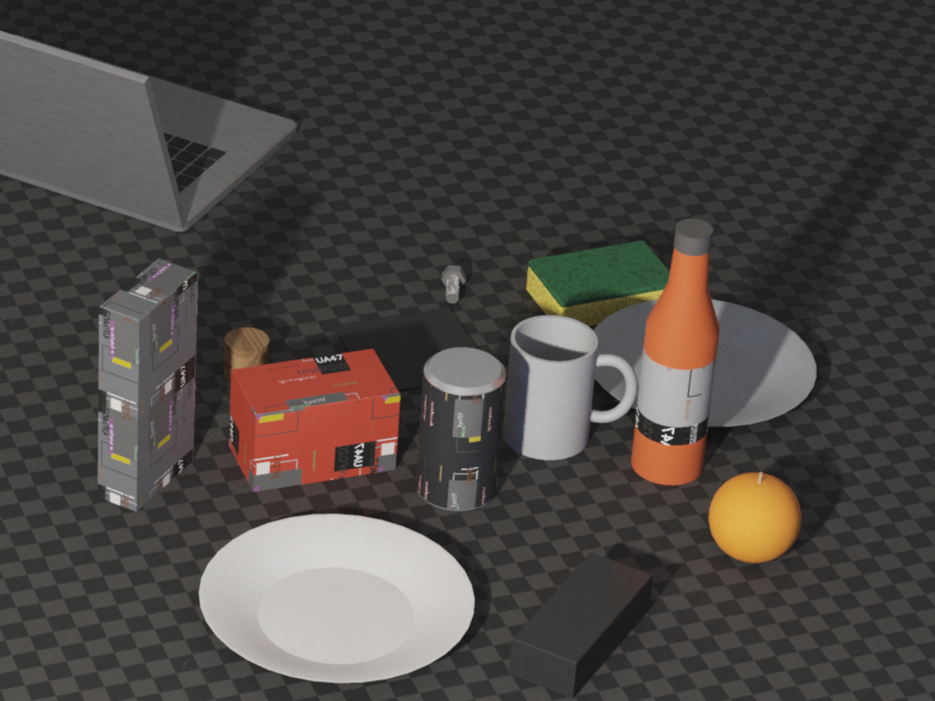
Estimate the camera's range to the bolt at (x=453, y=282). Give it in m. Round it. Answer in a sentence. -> Measured from the camera, the bolt at (x=453, y=282) is 3.1 meters away.
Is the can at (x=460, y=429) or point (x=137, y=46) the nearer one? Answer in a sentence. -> In the depth comparison of the can at (x=460, y=429) and point (x=137, y=46), the closer one is the can at (x=460, y=429).
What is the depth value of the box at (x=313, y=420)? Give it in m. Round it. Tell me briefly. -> The box at (x=313, y=420) is at a depth of 2.9 meters.
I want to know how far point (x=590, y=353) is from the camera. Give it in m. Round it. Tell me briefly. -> Point (x=590, y=353) sits 2.9 meters from the camera.
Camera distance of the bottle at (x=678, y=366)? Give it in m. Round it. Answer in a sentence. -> The distance between the lens and the bottle at (x=678, y=366) is 2.9 meters.
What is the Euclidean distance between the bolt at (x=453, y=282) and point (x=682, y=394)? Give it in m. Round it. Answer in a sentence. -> A string stretched from the bolt at (x=453, y=282) to point (x=682, y=394) would measure 0.3 meters.
